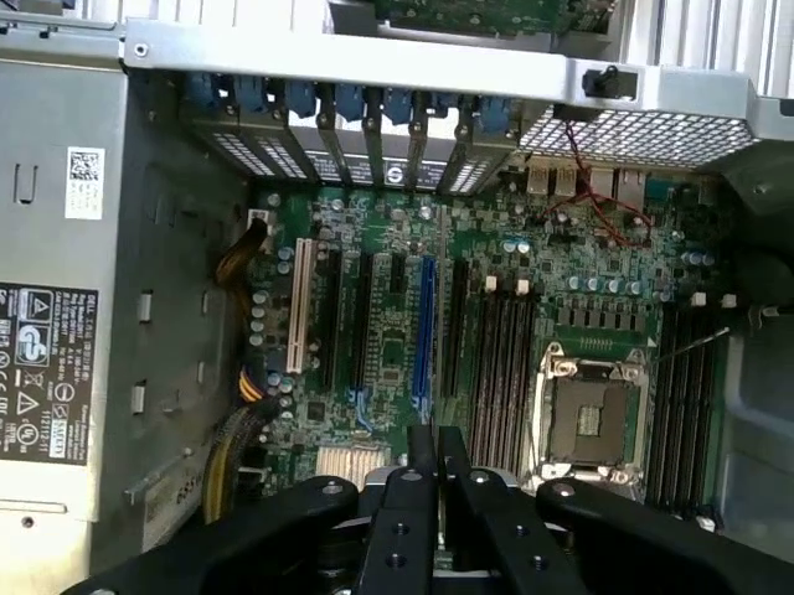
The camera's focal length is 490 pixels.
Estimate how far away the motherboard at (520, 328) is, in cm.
32.4
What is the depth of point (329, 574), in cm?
9.9
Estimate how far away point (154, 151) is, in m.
0.196
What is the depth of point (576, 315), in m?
0.318
